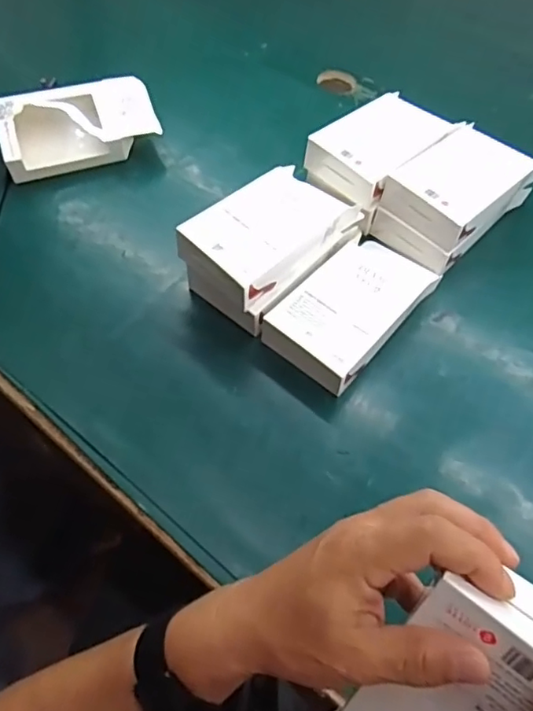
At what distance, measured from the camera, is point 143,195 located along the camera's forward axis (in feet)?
2.19

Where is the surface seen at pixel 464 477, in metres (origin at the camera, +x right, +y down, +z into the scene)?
(0.170, 0.104, 0.488)

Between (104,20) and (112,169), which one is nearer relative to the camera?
(112,169)

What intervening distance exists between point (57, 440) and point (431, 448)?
0.33 metres

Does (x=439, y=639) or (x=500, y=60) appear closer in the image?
(x=439, y=639)

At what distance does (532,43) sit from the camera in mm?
1022

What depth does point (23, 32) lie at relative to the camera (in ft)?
3.46

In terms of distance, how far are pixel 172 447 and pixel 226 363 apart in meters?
0.10

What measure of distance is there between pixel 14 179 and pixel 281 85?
41.2 cm

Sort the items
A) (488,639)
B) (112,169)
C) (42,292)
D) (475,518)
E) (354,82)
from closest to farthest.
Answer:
1. (488,639)
2. (475,518)
3. (42,292)
4. (112,169)
5. (354,82)

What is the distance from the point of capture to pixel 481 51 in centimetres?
106.6

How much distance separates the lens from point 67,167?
667 millimetres

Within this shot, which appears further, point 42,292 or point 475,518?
point 42,292

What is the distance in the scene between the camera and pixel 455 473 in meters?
0.49

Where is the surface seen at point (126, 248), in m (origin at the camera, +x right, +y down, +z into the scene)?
(-0.154, -0.118, 0.619)

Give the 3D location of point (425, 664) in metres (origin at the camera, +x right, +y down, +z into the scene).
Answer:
(0.072, 0.141, 0.263)

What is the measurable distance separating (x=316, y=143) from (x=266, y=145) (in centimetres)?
15.5

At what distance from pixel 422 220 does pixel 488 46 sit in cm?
69.9

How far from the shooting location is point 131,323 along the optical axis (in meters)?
0.57

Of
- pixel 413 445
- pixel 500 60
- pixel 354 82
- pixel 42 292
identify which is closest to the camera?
pixel 413 445

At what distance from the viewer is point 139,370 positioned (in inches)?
21.73

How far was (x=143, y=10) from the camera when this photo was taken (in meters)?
1.12

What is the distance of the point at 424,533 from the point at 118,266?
17.64 inches
